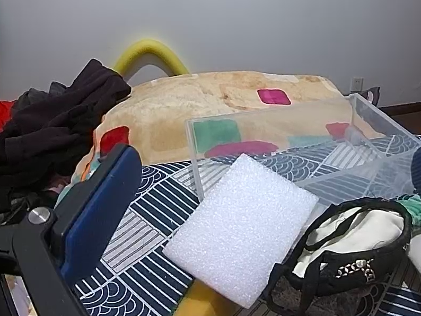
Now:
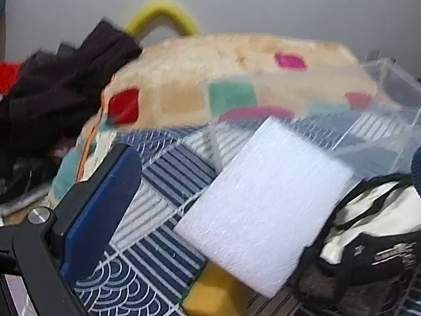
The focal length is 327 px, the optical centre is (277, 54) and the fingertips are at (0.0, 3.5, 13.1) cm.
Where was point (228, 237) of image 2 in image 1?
[208, 257]
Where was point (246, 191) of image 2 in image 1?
[224, 217]
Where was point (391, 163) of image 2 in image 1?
[363, 189]
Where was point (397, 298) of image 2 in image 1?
[369, 310]
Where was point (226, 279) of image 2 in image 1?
[210, 293]
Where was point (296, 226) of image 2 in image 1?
[267, 247]
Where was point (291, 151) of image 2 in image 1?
[262, 182]
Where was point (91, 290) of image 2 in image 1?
[93, 308]
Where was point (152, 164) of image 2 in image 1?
[144, 196]
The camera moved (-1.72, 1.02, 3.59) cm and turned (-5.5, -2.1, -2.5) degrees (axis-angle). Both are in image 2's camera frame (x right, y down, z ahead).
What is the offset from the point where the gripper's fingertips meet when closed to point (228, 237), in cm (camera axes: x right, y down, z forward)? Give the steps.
Match in image 1: (208, 257)
Lens distortion: too large to triangulate
Estimated depth ~ 18.1 cm
Right of the camera ~ -3.1 cm
Down from the camera ~ 11.6 cm
Offset = (right, down, depth) - fingertips = (-3.1, 11.6, 18.1) - (0.0, 3.5, 13.1) = (-3.1, 8.1, 5.0) cm
Between the fingers? no
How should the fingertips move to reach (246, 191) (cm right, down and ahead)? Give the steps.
Match in image 1: (224, 217)
Lens distortion: too large to triangulate
Estimated depth ~ 20.4 cm
Right of the camera ~ -2.0 cm
Down from the camera ~ 9.2 cm
Offset = (right, down, depth) - fingertips = (-2.0, 9.2, 20.4) - (0.0, 3.5, 13.1) = (-2.0, 5.7, 7.3) cm
Between the fingers? no
